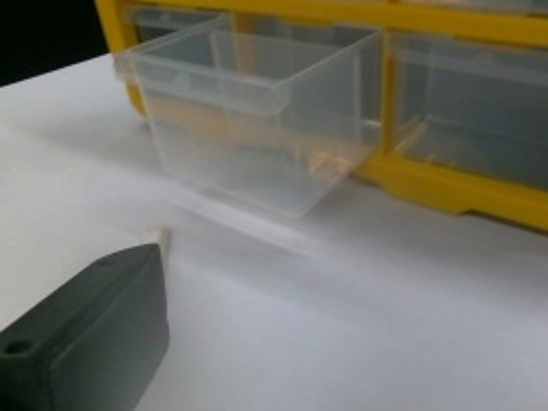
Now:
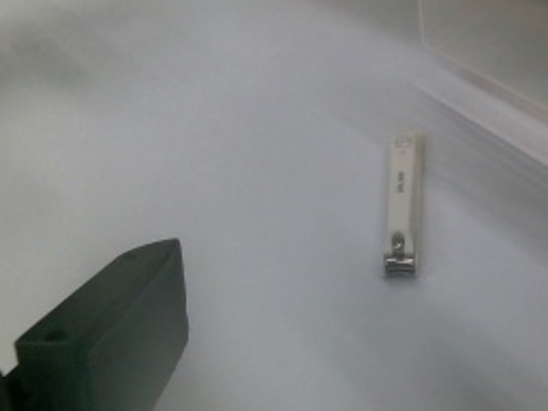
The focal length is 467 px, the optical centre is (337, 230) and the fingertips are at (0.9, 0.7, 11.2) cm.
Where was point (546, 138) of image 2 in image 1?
[252, 220]
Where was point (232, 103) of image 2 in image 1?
[20, 222]
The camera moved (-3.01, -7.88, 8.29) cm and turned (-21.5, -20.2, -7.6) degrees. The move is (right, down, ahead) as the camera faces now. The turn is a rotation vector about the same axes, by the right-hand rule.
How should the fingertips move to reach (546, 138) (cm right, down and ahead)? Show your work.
Match in image 1: (252, 220)
Lens distortion: small
Without the rotation = (252, 220) rotated by (21.5, 20.2, 7.6) degrees = (435, 32)
Disparity in x = 435 − 546 = -111 px
Pixels from centre = 435 − 337 = 98 px
Depth = (focal length × move right − pixels from centre × move ahead) / disparity = (467 × (-3.01) − 98 × 8.29) / (-111) = (-1405.67 − 812.42) / (-111) = -2218.09 / (-111) = 20.0 cm
Right of the camera = (x − centre x) × depth / focal length = (546 − 337) × 20.0 / 467 = 9.0 cm
Down from the camera = (y − centre y) × depth / focal length = (138 − 230) × 20.0 / 467 = -3.9 cm
From the fingertips = (right, down, depth) − fingertips = (9.0, -3.9, 20.0) − (0.9, 0.7, 11.2) = (8.1, -4.6, 8.8) cm
Would the fingertips close on that exact spot? no
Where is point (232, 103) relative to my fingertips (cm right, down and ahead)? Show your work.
Match in image 1: (20, 222)
Lens distortion: small
Without the rotation = (20, 222) rotated by (21.5, 20.2, 7.6) degrees = (220, 21)
Disparity in y = 21 − 103 = -82 px
Pixels from centre = 21 − 230 = -209 px
Depth = (focal length × move down − pixels from centre × move ahead) / disparity = (467 × (-7.88) − (-209) × 8.29) / (-82) = (-3679.96 − (-1732.61)) / (-82) = -1947.35 / (-82) = 23.7 cm
Right of the camera = (x − centre x) × depth / focal length = (232 − 337) × 23.7 / 467 = -5.3 cm
Down from the camera = (y − centre y) × depth / focal length = (103 − 230) × 23.7 / 467 = -6.4 cm
From the fingertips = (right, down, depth) − fingertips = (-5.3, -6.4, 23.7) − (0.9, 0.7, 11.2) = (-6.2, -7.1, 12.5) cm
Would the fingertips close on that exact spot? no
